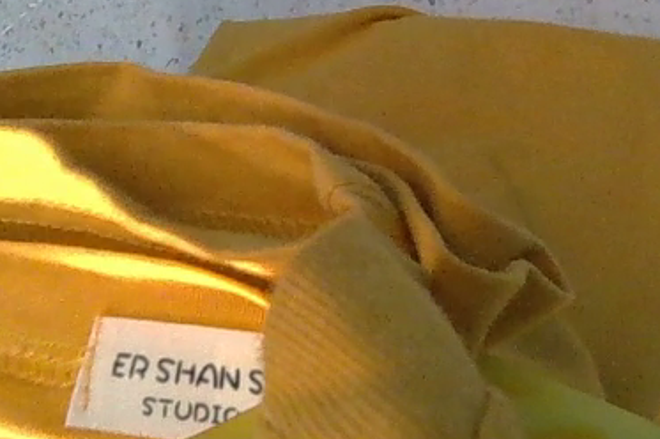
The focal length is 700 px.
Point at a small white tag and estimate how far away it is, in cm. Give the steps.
Location: (156, 381)
Edge pixels: (161, 437), (174, 325)
Size in pixels = √((174 − 161)² + (437 − 325)²) = 113 px
Physical size ≈ 2.0 cm
Distance from the camera = focal length × physical size / size in pixels = 700 × 2.0 / 113 = 12.4 cm
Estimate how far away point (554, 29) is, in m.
0.233
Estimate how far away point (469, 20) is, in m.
0.244
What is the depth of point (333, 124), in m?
0.133
